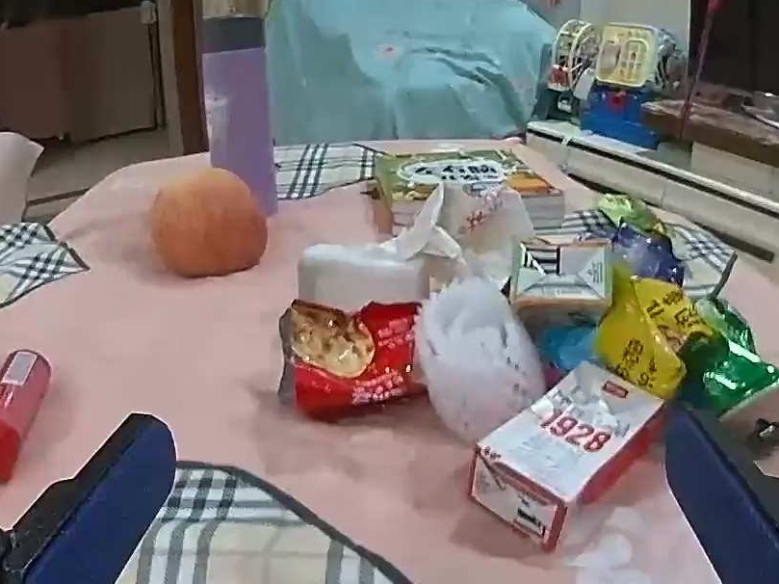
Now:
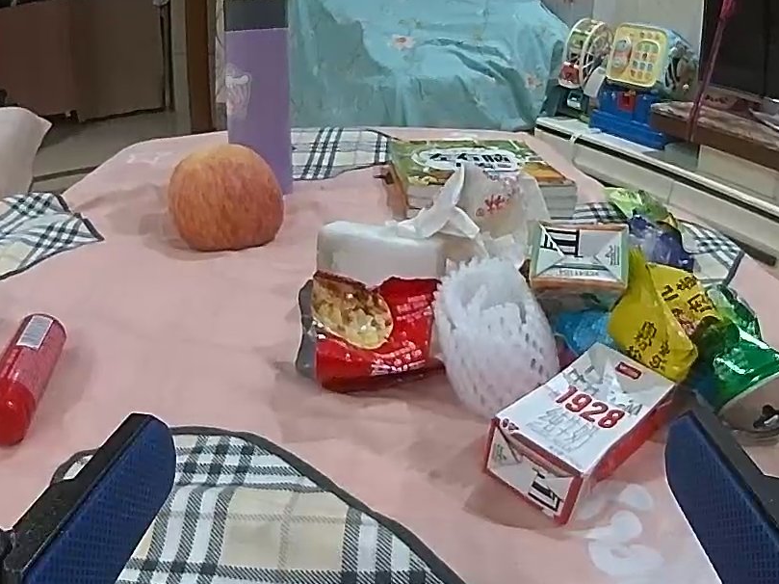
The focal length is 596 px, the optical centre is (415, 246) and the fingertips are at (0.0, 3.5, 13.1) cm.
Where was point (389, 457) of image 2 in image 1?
[372, 488]
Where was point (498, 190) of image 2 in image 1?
[479, 206]
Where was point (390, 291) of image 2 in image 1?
[370, 316]
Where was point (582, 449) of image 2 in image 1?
[566, 475]
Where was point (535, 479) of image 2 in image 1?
[520, 507]
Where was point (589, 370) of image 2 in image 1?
[575, 391]
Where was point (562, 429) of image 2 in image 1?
[547, 455]
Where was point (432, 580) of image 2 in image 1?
out of view
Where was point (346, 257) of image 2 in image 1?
[327, 282]
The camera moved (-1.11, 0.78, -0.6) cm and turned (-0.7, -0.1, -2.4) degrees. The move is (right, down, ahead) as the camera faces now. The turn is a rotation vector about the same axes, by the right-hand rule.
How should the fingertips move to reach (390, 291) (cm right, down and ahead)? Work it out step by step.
Match in image 1: (370, 316)
Lens distortion: small
Without the rotation = (370, 316) rotated by (0.7, 0.1, 2.4) degrees = (368, 307)
Shift in x = 368 - 390 = -22 px
Pixels from centre = 368 - 415 = -47 px
Depth = (focal length * move right - pixels from centre * move ahead) / shift = (596 * (-1.11) - (-47) * (-0.6)) / (-22) = (-661.56 - 28.2) / (-22) = -689.76 / (-22) = 31.4 cm
Right of the camera = (x - centre x) * depth / focal length = (390 - 415) * 31.4 / 596 = -1.3 cm
Down from the camera = (y - centre y) * depth / focal length = (291 - 246) * 31.4 / 596 = 2.4 cm
From the fingertips = (right, down, depth) - fingertips = (-1.3, 2.4, 31.4) - (0.0, 3.5, 13.1) = (-1.3, -1.1, 18.3) cm
If I closed now, would that point be between the fingertips? no
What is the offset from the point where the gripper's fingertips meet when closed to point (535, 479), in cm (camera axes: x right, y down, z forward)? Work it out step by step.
Match in image 1: (520, 507)
Lens distortion: too large to triangulate
Depth: about 22.3 cm
Right of the camera: about 4.8 cm
Down from the camera: about 9.4 cm
From the fingertips = (right, down, depth) - fingertips = (4.8, 9.4, 22.3) - (0.0, 3.5, 13.1) = (4.8, 5.9, 9.2) cm
If I closed now, would that point be between the fingertips? no
